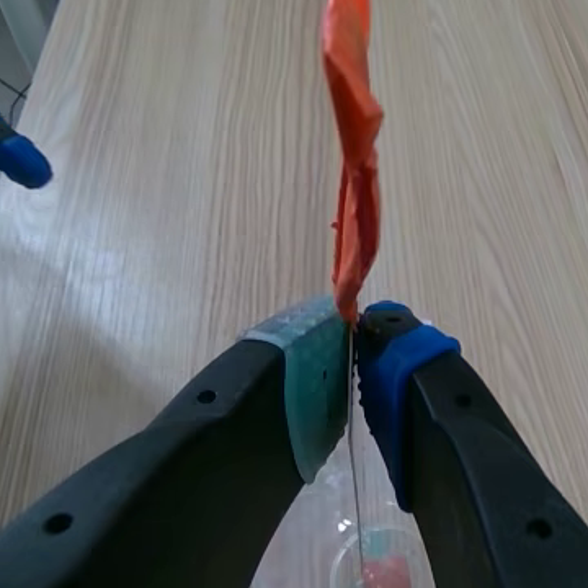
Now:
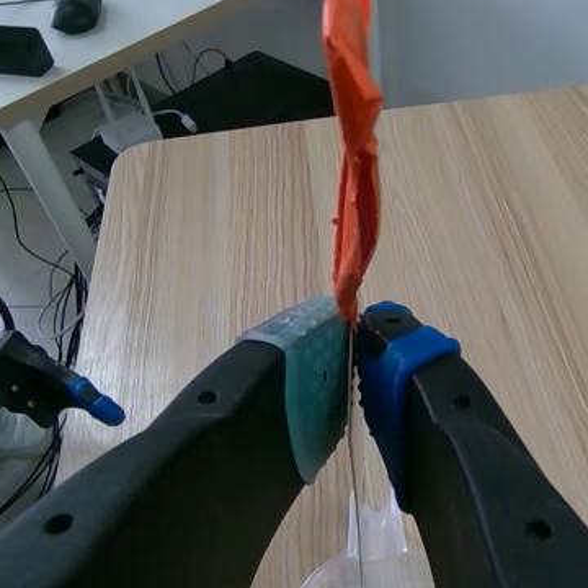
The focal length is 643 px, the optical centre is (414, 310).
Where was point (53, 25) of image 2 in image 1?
out of view
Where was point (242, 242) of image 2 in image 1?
[239, 41]
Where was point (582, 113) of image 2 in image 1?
out of view
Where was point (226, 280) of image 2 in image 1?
[214, 80]
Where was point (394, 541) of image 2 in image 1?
hidden
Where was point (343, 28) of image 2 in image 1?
moved
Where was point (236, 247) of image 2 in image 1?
[230, 45]
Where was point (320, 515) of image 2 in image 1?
hidden
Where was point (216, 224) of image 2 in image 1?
[208, 17]
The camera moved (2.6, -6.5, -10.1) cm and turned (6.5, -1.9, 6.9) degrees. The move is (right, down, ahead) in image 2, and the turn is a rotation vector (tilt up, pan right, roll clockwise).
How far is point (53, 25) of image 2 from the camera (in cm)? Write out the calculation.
Match in image 1: out of view, so can't triangulate
Depth ≈ 92.0 cm
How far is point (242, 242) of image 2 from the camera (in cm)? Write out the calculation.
Match in image 1: (239, 41)
Lens distortion: small
With the camera's turn undone = (239, 41) rotated by (-6.5, 1.9, -6.9) degrees = (242, 145)
Parallax in y = 145 - 242 = -97 px
Pixels from centre = 145 - 310 = -165 px
Depth = (focal length * move down - pixels from centre * move ahead) / parallax = (643 * (-6.5) - (-165) * (-10.1)) / (-97) = (-4179.5 - 1666.5) / (-97) = -5846 / (-97) = 60.3 cm
